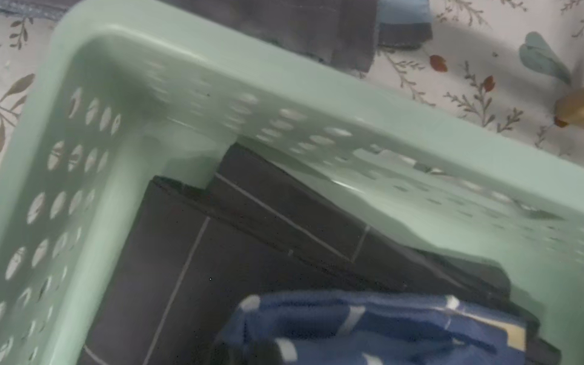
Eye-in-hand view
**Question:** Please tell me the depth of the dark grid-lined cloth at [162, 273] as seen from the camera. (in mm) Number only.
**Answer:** 163

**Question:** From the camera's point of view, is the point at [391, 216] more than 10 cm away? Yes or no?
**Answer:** Yes

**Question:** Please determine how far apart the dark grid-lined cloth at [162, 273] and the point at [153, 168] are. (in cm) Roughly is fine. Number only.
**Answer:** 5

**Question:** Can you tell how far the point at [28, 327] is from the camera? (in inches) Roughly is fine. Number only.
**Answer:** 6

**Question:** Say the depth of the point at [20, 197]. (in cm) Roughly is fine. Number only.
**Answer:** 10

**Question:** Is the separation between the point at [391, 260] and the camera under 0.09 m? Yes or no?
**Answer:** No

